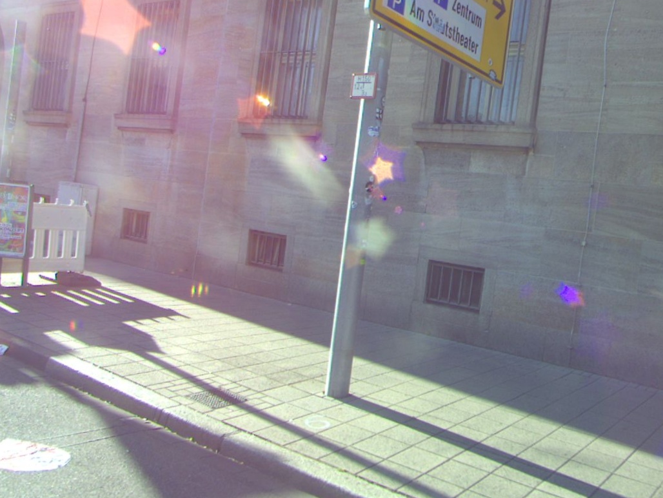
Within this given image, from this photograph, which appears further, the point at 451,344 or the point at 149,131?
the point at 149,131

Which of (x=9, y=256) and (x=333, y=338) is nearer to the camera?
(x=333, y=338)

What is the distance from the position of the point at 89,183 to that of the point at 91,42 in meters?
2.67

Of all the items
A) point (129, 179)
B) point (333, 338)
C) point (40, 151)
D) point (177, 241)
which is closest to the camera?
point (333, 338)

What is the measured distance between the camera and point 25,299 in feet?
27.2

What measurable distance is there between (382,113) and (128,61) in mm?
8689

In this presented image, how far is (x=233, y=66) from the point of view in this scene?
35.1 ft

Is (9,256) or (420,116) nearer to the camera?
(420,116)

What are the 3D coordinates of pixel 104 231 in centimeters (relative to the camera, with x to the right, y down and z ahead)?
(-413, -32, 1283)

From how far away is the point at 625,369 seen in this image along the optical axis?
20.7ft

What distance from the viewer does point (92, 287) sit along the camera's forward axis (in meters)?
9.43

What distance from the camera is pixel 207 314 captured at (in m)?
8.25

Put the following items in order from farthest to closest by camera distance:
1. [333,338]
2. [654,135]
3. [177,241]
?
1. [177,241]
2. [333,338]
3. [654,135]

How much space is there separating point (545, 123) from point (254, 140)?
482 centimetres

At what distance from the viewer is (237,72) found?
10.6 meters

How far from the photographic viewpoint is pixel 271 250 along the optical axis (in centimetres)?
1033

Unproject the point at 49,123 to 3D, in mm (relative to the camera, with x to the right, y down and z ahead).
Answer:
(-5577, -2435, 14116)

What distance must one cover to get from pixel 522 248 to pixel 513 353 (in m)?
1.18

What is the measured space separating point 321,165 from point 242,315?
7.81 ft

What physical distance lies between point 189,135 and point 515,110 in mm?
5922

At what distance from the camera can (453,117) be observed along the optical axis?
822cm

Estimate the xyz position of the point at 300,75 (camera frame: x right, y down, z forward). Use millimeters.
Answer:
(-445, -2564, 10044)

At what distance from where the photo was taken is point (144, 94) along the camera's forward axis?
1229 centimetres
